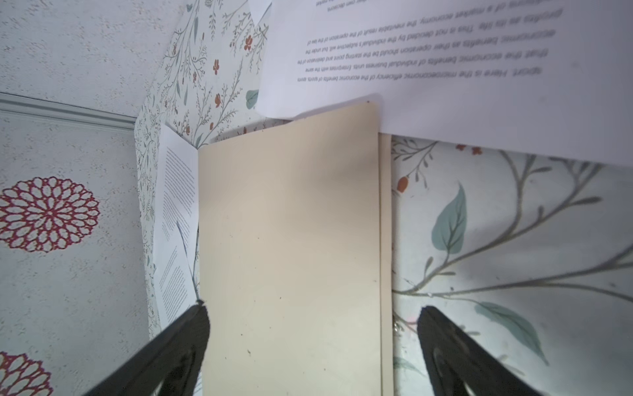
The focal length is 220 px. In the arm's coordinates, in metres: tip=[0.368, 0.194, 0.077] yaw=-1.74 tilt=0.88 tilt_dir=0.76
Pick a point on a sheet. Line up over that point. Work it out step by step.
Sheet: at (291, 200)
Going straight down, the gripper lands at: (375, 281)
Gap right in the image ≈ -0.067 m
Gap up in the image ≈ 0.046 m
Image right, in the arm's axes = (cos(yaw), sin(yaw)) = (cos(-1.74), sin(-1.74)) = (-0.168, -0.986)
Image up, in the arm's axes = (-sin(yaw), cos(yaw)) = (0.986, -0.168)
Move = gap right × image right + gap up × image up = -0.067 × (-0.168, -0.986) + 0.046 × (0.986, -0.168) = (0.057, 0.058) m
Target = tip + move = (0.368, 0.194) + (0.057, 0.058) = (0.425, 0.252) m
Length of the move = √(0.057² + 0.058²) = 0.081 m
Lined up already (within 0.02 m)? 0.081 ≥ 0.02, so no
